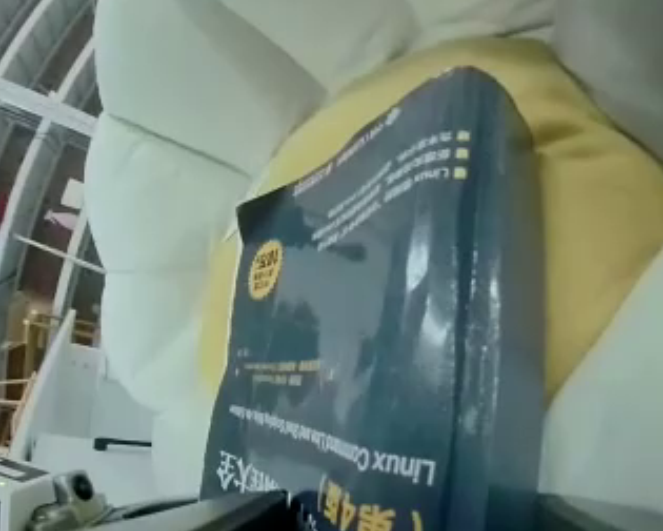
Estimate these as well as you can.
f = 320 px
In this image, the depth of pixel <131, 201> is roughly 15 inches.
The depth at pixel <215, 291> is 12 inches.
A straight line from pixel <194, 245> to pixel <131, 201> would be 4 inches long.
distance from pixel <158, 325> to pixel <217, 81> is roughly 10 inches
Looking through the camera, pixel <177, 291> is about 14 inches away.
In camera coordinates, pixel <158, 325> has a depth of 14 inches.
Given pixel <264, 70> and pixel <194, 245>, the farther one from the lens is pixel <194, 245>.
